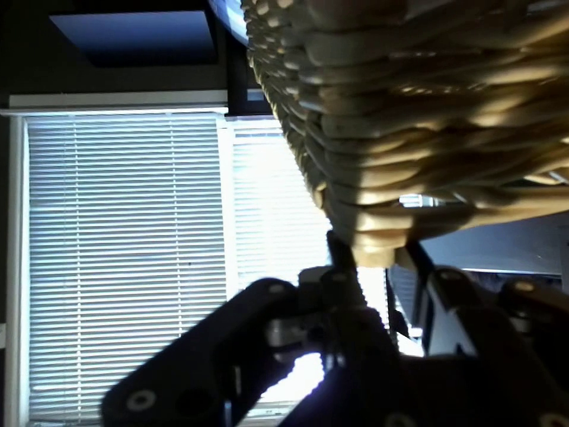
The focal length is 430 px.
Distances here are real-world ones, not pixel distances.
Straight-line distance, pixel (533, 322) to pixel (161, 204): 1.64 m.
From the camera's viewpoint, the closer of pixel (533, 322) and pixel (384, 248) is pixel (533, 322).
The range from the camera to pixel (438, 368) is 0.09 m.
